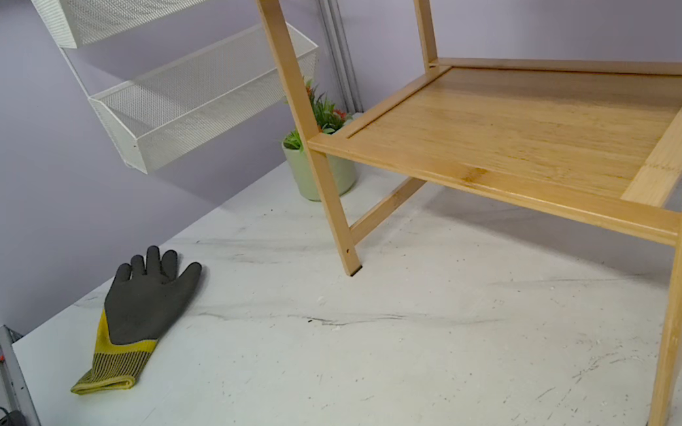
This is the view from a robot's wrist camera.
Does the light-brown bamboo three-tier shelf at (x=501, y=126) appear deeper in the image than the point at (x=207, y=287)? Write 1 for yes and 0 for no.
0
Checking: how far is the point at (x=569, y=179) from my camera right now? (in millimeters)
about 293 millimeters
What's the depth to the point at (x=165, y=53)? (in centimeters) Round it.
about 75 centimeters
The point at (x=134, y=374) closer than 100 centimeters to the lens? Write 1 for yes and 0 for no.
1
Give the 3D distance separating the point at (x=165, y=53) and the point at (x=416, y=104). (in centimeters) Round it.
about 48 centimeters
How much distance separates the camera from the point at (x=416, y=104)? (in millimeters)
about 472 millimeters
